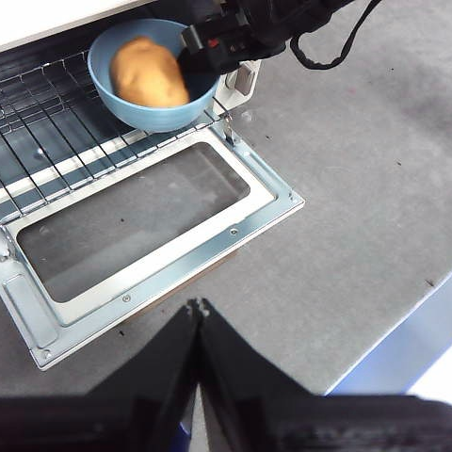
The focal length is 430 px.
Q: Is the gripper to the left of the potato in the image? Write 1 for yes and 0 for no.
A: 0
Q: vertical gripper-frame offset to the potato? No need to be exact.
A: 66 millimeters up.
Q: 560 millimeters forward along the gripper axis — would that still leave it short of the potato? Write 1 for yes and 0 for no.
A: 0
